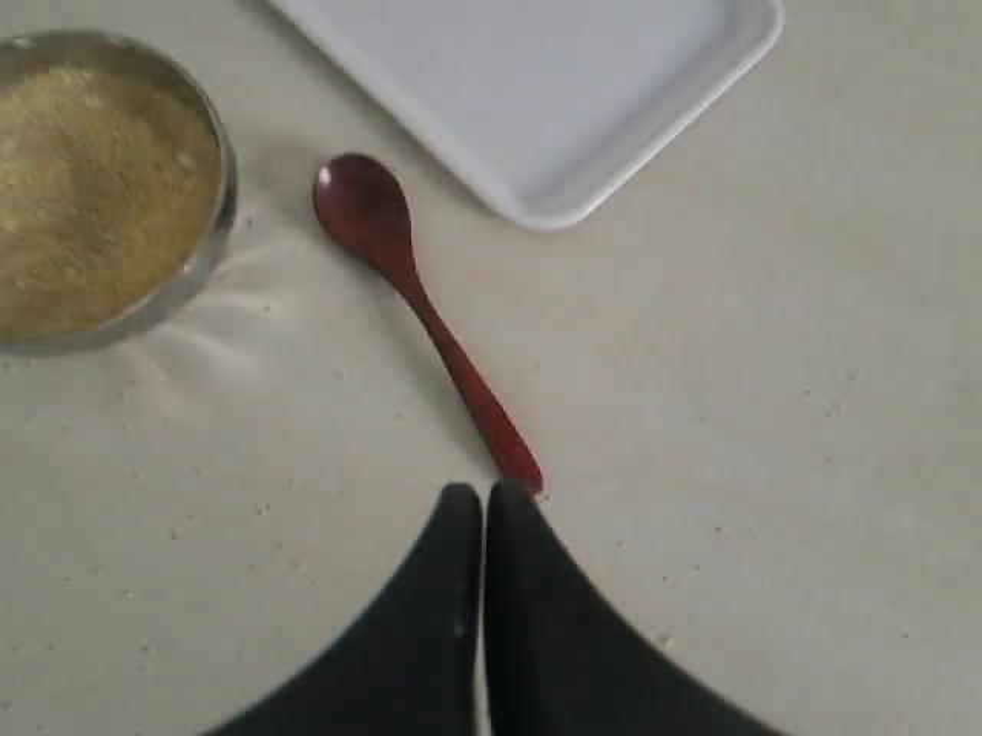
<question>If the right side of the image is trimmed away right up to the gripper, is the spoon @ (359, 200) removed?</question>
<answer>no</answer>
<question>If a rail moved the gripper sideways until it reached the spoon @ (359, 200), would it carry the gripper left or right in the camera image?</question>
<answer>left</answer>
